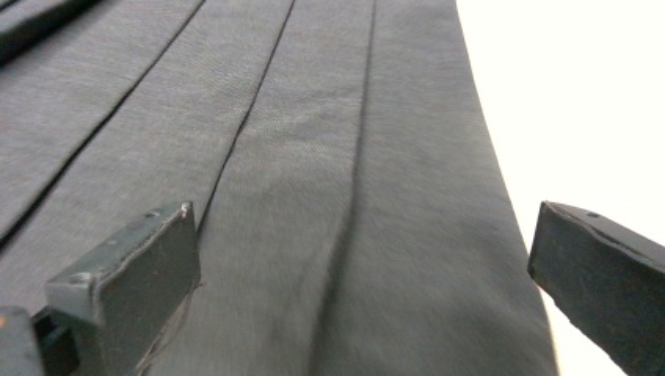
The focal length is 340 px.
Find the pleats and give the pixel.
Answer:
[314, 174]

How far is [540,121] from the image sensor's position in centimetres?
17.7

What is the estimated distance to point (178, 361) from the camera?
0.10 metres

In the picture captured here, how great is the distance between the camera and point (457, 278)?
12.9 cm

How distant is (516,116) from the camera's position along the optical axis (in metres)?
0.18

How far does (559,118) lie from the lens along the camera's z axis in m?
0.18

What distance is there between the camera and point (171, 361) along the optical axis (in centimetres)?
10.4

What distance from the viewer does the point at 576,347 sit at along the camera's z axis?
0.386 feet

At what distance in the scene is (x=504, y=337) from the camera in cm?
11.1
